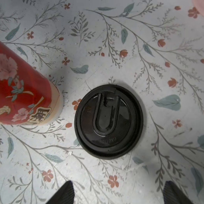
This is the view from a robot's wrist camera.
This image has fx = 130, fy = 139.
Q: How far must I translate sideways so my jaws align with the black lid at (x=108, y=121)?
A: About 0.6 in to the left.
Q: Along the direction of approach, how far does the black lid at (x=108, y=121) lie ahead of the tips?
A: 2.8 in in the pointing direction.
